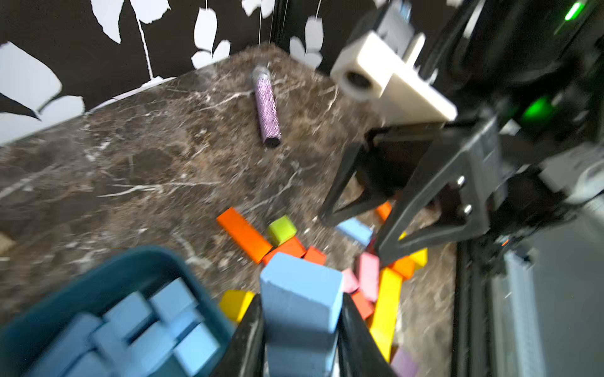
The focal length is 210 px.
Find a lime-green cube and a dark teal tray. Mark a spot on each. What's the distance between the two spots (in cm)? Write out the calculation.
Lime-green cube: at (282, 229), depth ≈ 31.1 cm
Dark teal tray: at (148, 266), depth ≈ 24.6 cm
Offset across the image ≈ 15.4 cm
Depth offset = 31.1 − 24.6 = 6.5 cm
Distance = √(offset across the image² + depth offset²) = √(15.4² + 6.5²) = 16.7 cm
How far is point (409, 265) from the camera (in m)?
0.32
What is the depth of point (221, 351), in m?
0.24
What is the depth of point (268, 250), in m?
0.30
